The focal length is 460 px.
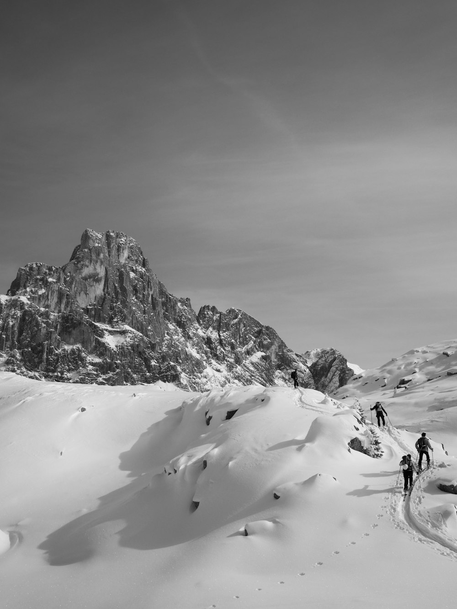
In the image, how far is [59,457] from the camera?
30922 millimetres

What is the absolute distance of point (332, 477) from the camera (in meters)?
17.8

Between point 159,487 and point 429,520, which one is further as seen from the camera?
point 159,487

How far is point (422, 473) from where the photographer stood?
63.1 feet

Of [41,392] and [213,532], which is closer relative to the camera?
[213,532]

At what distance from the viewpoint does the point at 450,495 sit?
1666 centimetres

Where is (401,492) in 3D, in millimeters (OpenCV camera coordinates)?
(6464, 7001, 17219)

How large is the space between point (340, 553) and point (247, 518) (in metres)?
4.40

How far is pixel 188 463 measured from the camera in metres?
22.8

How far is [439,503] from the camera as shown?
52.3 feet

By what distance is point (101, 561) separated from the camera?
17484 mm

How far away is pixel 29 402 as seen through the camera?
120ft

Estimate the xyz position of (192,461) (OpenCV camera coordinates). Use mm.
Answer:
(-1801, 7772, 22906)

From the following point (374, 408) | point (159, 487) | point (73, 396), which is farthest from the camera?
point (73, 396)

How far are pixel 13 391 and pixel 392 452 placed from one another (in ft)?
107

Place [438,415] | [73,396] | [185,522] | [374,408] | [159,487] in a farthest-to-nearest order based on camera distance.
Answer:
[438,415], [73,396], [374,408], [159,487], [185,522]

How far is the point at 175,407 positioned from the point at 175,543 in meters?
20.0

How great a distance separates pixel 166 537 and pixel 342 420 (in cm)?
1011

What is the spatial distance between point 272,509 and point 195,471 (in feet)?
20.4

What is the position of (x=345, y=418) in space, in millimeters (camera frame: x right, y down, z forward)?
(6078, 5900, 23953)

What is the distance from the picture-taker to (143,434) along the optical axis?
33875 millimetres

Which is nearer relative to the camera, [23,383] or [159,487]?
[159,487]

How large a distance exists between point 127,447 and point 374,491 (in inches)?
786
